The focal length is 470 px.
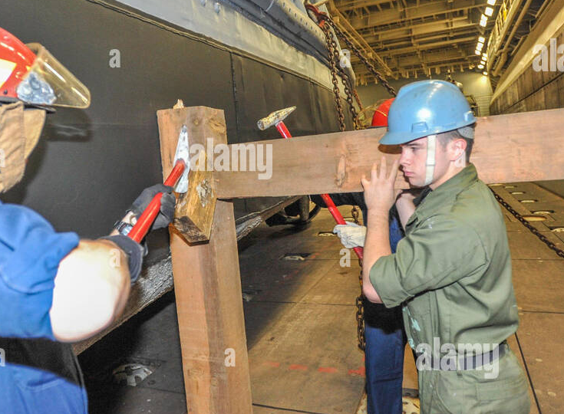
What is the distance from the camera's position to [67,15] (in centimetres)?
186

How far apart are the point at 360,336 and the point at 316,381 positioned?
819mm

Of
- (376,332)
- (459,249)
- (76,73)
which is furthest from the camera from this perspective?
(376,332)

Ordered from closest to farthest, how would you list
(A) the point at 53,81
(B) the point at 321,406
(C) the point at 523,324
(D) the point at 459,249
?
(A) the point at 53,81
(D) the point at 459,249
(B) the point at 321,406
(C) the point at 523,324

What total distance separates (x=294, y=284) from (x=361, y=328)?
10.1ft

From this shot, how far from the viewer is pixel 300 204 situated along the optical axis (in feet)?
27.0

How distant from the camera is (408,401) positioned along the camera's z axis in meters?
3.33

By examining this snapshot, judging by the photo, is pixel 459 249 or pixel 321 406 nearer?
pixel 459 249

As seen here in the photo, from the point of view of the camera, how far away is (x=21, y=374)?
1.18 m

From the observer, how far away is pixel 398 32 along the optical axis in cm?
1933

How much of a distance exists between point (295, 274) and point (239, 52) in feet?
12.0

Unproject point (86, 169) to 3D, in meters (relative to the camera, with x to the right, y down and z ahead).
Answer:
(-0.83, -0.16, 1.93)

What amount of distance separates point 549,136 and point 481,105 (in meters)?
30.4

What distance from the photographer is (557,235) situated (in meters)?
7.87

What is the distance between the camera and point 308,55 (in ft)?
20.6

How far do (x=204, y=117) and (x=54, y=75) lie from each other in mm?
616

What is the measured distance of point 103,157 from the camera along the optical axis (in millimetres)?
2028

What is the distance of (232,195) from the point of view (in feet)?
6.08

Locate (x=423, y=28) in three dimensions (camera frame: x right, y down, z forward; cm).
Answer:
(546, -701, 1913)

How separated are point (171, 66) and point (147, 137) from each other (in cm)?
50

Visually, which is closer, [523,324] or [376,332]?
[376,332]

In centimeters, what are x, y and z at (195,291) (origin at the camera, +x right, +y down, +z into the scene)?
(-35, 34, 186)

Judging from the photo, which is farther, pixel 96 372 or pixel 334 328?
pixel 334 328
